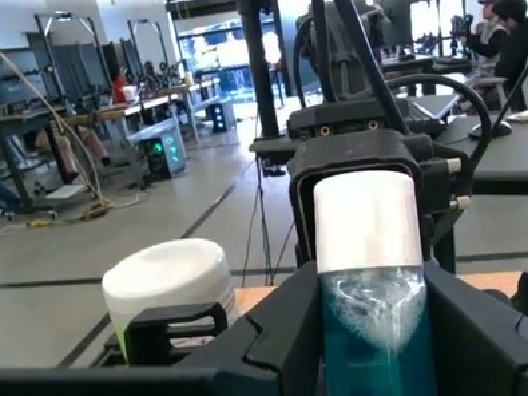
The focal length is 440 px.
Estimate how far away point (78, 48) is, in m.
4.267
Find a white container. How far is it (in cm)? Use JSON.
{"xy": [175, 274], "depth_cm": 35.8}
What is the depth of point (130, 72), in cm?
471.5
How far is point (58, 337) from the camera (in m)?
2.169
